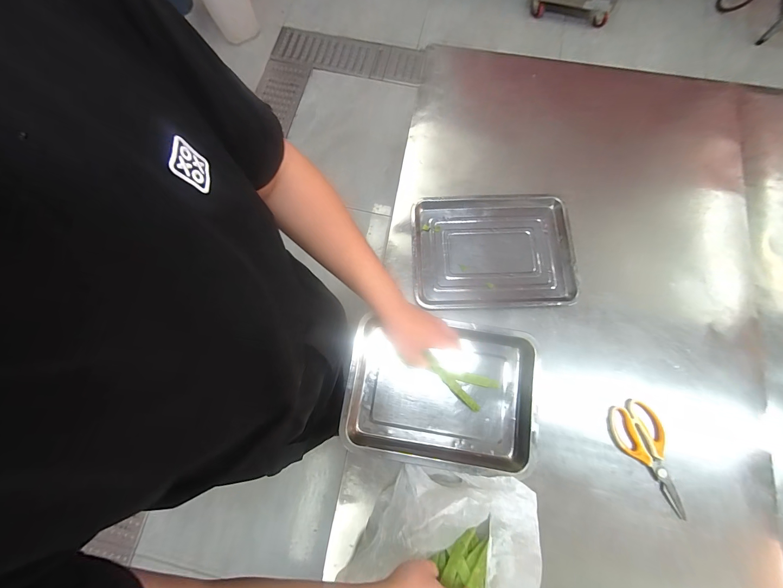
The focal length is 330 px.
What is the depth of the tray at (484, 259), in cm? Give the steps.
Opposite edges: (411, 252), (574, 252)
Physical span across the line of sight ≈ 35.4 cm
Span in pixels = 574 - 411 = 163 px
Distance = focal length · physical span / span in pixels = 330 · 35.4 / 163 = 71.7 cm
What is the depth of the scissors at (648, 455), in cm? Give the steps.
Opposite edges: (606, 424), (686, 514)
Physical span across the line of sight ≈ 22.3 cm
Span in pixels = √((686 - 606)² + (514 - 424)²) = 120 px
Distance = focal length · physical span / span in pixels = 330 · 22.3 / 120 = 61.3 cm
